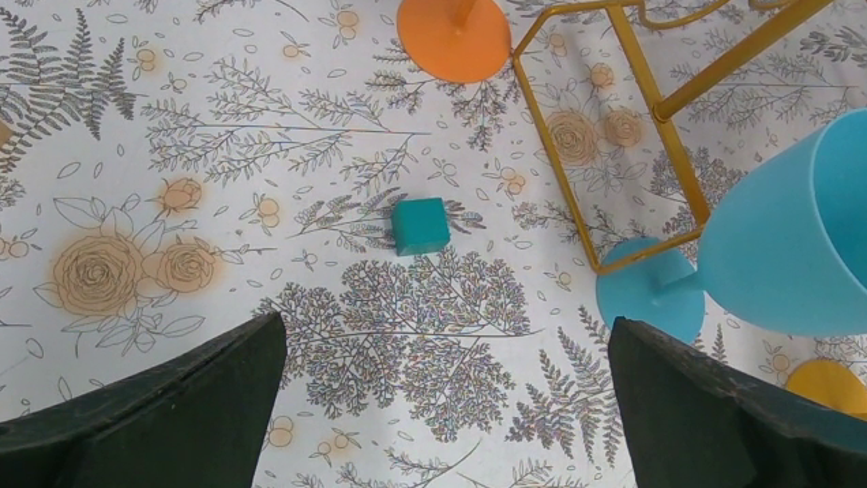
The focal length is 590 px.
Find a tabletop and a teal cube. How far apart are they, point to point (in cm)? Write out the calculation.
Tabletop: pixel (75, 132), depth ≈ 30.4 cm
Teal cube: pixel (420, 224), depth ≈ 31.1 cm
Gap across the image ≈ 18.7 cm
Depth gap = 31.1 − 30.4 = 0.7 cm
Total distance = √(gap across the image² + depth gap²) = √(18.7² + 0.7²) = 18.7 cm
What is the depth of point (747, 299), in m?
0.24
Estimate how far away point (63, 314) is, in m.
0.28
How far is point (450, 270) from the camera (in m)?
0.34
